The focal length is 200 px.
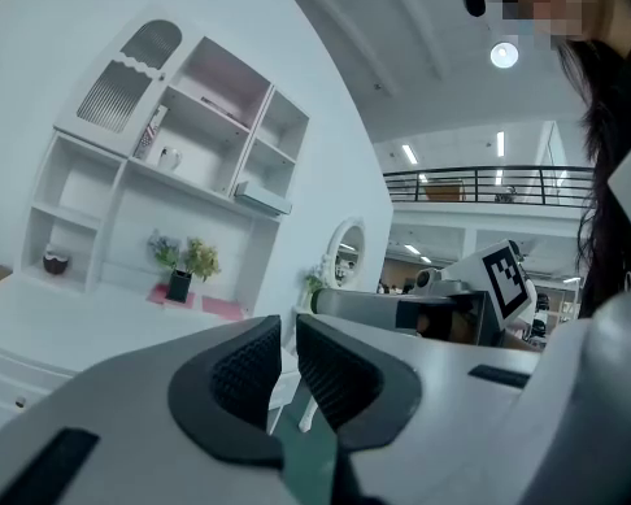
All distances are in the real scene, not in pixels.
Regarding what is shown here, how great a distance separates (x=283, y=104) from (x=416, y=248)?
6.216 metres

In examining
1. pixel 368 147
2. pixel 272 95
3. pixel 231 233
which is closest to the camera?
pixel 272 95

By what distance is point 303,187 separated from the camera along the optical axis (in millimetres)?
1322

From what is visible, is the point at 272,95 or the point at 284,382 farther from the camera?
the point at 272,95

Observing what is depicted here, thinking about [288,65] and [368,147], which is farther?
[368,147]

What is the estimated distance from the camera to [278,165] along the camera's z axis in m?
0.999

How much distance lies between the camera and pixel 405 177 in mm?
4538

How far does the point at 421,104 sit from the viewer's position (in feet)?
12.158

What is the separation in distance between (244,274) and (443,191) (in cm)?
462.8

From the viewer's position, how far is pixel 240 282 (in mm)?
1039

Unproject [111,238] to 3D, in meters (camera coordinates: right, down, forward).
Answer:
(-0.863, -0.028, 0.568)

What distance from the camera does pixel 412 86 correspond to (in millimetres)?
3308

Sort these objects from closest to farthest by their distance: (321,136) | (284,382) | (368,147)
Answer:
(284,382) < (321,136) < (368,147)

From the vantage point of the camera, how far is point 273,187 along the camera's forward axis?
1012mm

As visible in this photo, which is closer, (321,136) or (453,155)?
(321,136)

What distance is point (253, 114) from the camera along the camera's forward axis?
0.755m

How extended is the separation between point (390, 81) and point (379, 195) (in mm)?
3433

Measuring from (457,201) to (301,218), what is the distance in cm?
400.6

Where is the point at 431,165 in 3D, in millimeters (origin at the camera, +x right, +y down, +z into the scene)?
(3194, -2210, 4661)

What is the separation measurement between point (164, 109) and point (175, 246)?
23.39 inches

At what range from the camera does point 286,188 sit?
0.944 metres

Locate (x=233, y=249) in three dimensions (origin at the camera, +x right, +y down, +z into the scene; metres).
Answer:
(-0.454, -0.007, 1.023)

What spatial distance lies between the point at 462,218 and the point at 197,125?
15.178 feet
